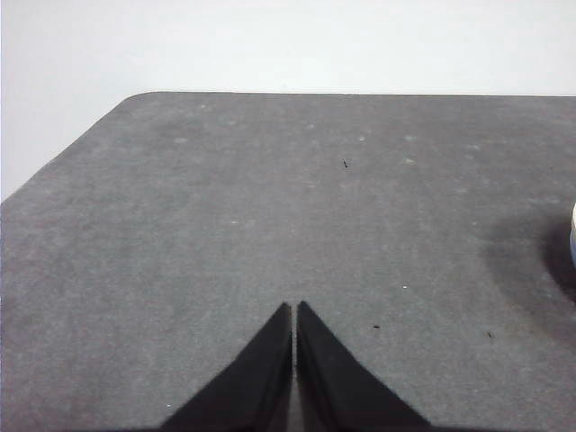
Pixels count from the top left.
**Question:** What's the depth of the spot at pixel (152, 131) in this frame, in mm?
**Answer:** 552 millimeters

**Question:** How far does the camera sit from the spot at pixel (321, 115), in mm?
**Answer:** 613 millimeters

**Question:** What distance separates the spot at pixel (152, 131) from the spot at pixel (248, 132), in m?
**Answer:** 0.129 meters

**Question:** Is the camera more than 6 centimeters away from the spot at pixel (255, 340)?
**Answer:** yep

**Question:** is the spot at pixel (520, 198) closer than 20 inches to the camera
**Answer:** yep

